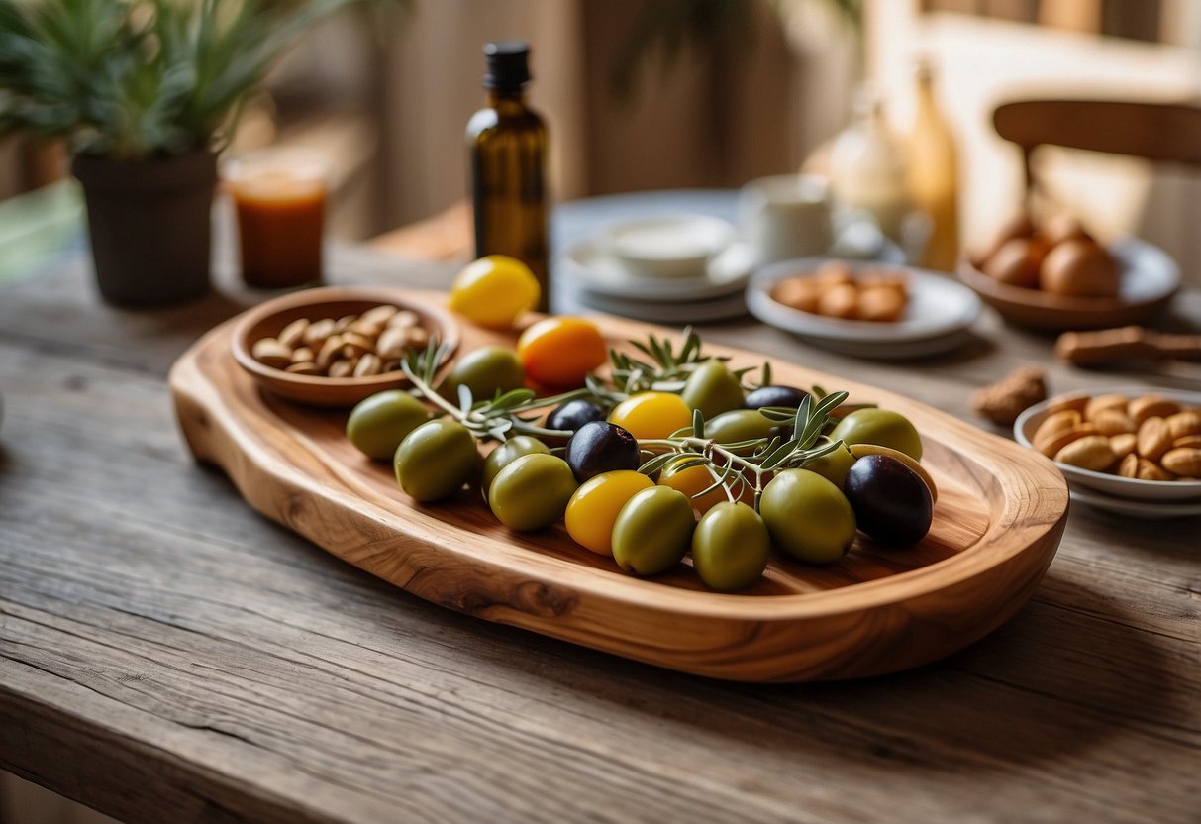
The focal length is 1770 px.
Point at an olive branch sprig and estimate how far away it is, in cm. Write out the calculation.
Pixel: (746, 452)
Edges: (641, 471), (840, 442)
Size in the image = sqrt((840 - 641)^2 + (471 - 442)^2) = 201 px
Physical size: about 8.4 cm
Distance = focal length * physical size / size in the image = 1770 * 8.4 / 201 = 74.0 cm
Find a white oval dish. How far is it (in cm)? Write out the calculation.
Pixel: (913, 325)
Edges: (748, 300), (977, 315)
Size in the image = sqrt((977 - 748)^2 + (315 - 300)^2) = 229 px
Physical size: about 13.3 cm
Distance = focal length * physical size / size in the image = 1770 * 13.3 / 229 = 102.8 cm
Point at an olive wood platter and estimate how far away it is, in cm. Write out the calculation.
Pixel: (674, 602)
Edges: (193, 452), (1028, 590)
Size in the image = sqrt((1028 - 193)^2 + (590 - 452)^2) = 846 px
Physical size: about 34.8 cm
Distance = focal length * physical size / size in the image = 1770 * 34.8 / 846 = 72.8 cm
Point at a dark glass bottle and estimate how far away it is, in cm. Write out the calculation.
Pixel: (511, 165)
Edges: (499, 41), (540, 310)
Size in the image = sqrt((540 - 499)^2 + (310 - 41)^2) = 272 px
Physical size: about 15.4 cm
Distance = focal length * physical size / size in the image = 1770 * 15.4 / 272 = 100.2 cm
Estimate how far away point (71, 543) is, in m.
0.813
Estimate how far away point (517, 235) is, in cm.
101.6
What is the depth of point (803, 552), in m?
0.717
